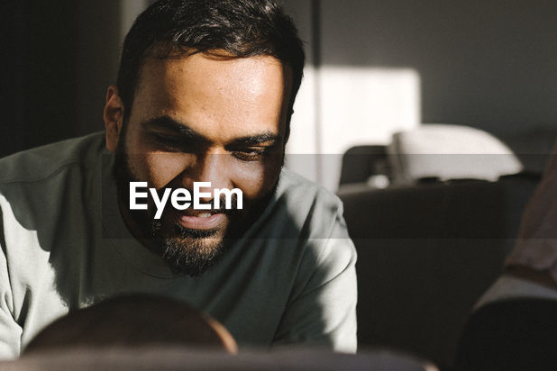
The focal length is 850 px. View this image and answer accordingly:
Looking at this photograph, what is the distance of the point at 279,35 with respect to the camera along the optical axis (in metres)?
0.50

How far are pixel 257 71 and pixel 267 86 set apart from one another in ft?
0.03

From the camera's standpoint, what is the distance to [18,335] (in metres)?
0.58

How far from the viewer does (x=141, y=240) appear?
490 millimetres

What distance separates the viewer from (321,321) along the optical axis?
60 cm

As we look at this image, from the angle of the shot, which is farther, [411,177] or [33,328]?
[411,177]

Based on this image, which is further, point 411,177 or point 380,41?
point 380,41

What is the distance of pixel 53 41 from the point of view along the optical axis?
2.73m

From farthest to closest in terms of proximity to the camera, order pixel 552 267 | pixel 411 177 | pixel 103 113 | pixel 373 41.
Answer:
pixel 373 41, pixel 411 177, pixel 552 267, pixel 103 113

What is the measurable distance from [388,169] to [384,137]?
1.66 ft

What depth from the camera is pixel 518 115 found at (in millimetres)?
3477

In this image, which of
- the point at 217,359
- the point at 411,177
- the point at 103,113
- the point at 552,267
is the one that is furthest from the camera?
the point at 411,177

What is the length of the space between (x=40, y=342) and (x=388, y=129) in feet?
9.64

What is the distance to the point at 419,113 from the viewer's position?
3.30 m

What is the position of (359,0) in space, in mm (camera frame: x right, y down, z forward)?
(305, -701, 3223)

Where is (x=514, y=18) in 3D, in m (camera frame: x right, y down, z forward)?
(0.97, -0.69, 3.51)

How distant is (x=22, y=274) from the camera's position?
1.87ft

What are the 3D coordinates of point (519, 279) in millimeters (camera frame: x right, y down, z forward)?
(359, 140, 1265)

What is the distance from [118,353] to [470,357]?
3.49 feet

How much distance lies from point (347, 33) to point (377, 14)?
0.17 metres

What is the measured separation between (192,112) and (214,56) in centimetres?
4

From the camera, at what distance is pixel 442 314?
1.42m

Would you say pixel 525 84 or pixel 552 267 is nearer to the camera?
pixel 552 267
